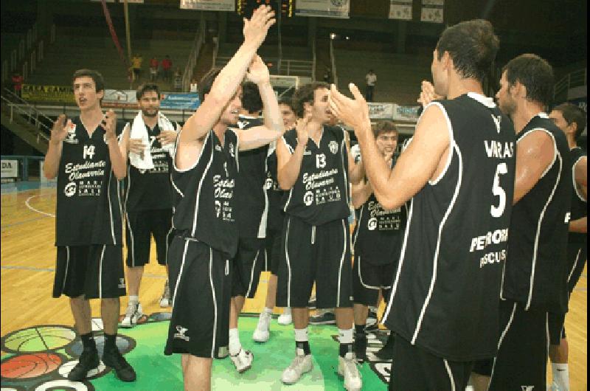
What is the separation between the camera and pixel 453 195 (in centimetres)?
188

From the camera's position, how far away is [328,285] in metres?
3.88

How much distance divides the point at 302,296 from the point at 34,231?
8096 millimetres

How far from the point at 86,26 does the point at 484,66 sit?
93.6ft

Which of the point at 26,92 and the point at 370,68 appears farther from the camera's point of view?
the point at 370,68

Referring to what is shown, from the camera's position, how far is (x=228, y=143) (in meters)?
3.13

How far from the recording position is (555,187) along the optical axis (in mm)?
2482

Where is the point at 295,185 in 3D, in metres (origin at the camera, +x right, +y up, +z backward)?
(0.00, 0.08, -3.97)

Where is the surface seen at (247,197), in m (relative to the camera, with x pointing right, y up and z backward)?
(-0.43, -0.02, -4.39)

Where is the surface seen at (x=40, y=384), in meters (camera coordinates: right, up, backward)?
(-1.91, -1.42, -3.64)

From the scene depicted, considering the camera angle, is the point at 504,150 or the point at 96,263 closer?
the point at 504,150

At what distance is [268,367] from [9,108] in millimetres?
20606

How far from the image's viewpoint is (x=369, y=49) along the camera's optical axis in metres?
27.2

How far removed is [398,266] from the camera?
2041 mm

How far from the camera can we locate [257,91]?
15.1ft

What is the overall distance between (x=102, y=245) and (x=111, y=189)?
45 centimetres

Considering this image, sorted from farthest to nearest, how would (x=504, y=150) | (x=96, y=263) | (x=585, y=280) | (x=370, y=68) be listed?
(x=370, y=68) → (x=585, y=280) → (x=96, y=263) → (x=504, y=150)

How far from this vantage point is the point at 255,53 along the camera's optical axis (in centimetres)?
266

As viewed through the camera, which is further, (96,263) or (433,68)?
(96,263)

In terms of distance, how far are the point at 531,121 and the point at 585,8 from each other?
2289cm

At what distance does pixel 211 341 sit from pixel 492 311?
1.50 m

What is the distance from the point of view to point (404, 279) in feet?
6.56

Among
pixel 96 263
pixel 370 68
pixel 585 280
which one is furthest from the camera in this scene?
pixel 370 68
